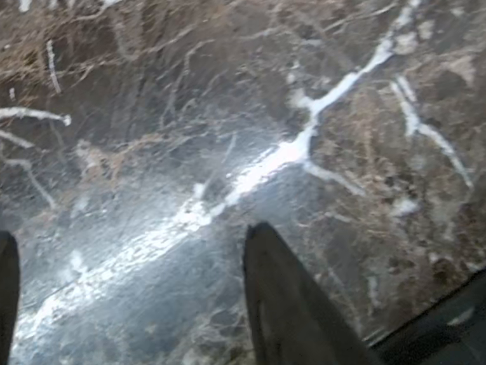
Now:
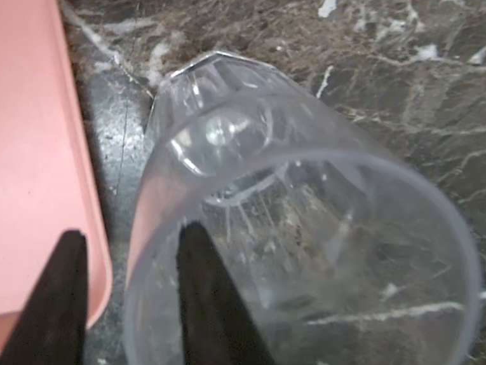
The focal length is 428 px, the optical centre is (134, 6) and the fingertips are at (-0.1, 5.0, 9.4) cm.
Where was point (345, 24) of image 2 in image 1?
[43, 8]
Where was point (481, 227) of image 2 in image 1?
[234, 106]
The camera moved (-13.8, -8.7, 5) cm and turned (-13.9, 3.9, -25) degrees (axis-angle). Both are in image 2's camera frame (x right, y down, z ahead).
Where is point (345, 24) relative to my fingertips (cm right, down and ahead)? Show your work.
Same point in image 1: (43, 8)
Lens distortion: small
Without the rotation = (43, 8) rotated by (13.9, -3.9, 25) degrees = (40, -143)
Disparity in x = 40 - 345 = -305 px
Pixels from centre = 40 - 134 = -94 px
Depth = (focal length * move right - pixels from centre * move ahead) / disparity = (428 * (-13.8) - (-94) * 5) / (-305) = (-5906.4 - (-470)) / (-305) = -5436.4 / (-305) = 17.8 cm
Right of the camera = (x - centre x) * depth / focal length = (345 - 134) * 17.8 / 428 = 8.8 cm
Down from the camera = (y - centre y) * depth / focal length = (24 - 6) * 17.8 / 428 = 0.7 cm
Offset = (right, down, depth) - fingertips = (8.8, 0.7, 17.8) - (-0.1, 5.0, 9.4) = (8.9, -4.3, 8.4) cm
Is that point where the fingertips would close? no
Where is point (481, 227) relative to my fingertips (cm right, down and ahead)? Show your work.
Same point in image 1: (234, 106)
Lens distortion: small
Without the rotation = (234, 106) rotated by (13.9, -3.9, 25) degrees = (174, 28)
Disparity in x = 174 - 481 = -307 px
Pixels from centre = 174 - 134 = 40 px
Depth = (focal length * move right - pixels from centre * move ahead) / disparity = (428 * (-13.8) - 40 * 5) / (-307) = (-5906.4 - 200) / (-307) = -6106.4 / (-307) = 19.9 cm
Right of the camera ≈ 16.2 cm
Down from the camera ≈ 9.6 cm
Offset = (right, down, depth) - fingertips = (16.2, 9.6, 19.9) - (-0.1, 5.0, 9.4) = (16.3, 4.6, 10.5) cm
Is that point where the fingertips would close? no
